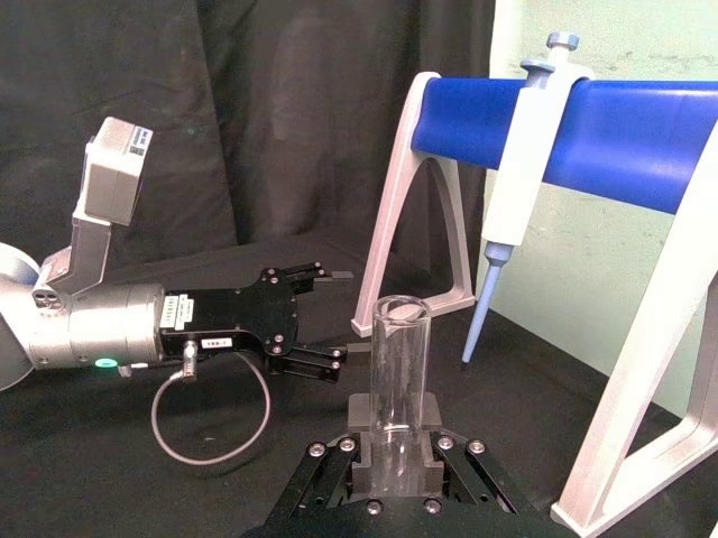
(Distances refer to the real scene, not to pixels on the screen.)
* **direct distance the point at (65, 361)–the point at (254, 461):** 0.15 meters
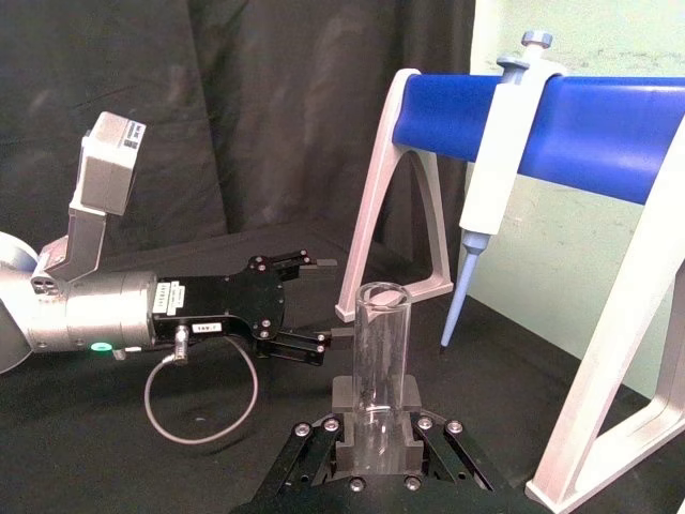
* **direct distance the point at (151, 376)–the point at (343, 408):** 0.22 meters
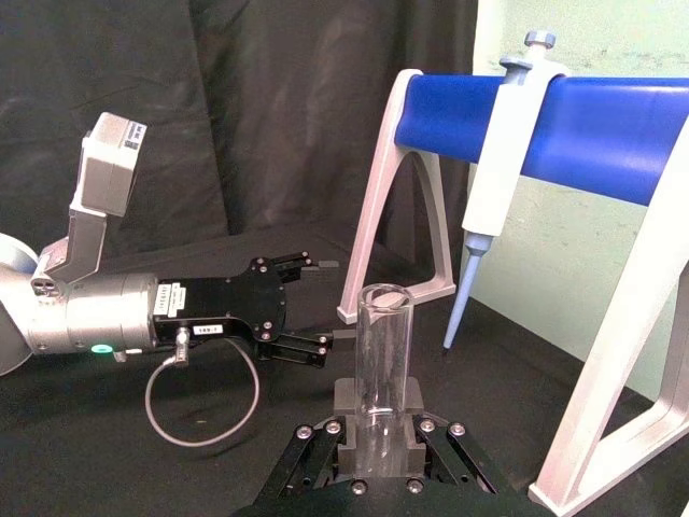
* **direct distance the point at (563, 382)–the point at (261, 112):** 0.59 meters
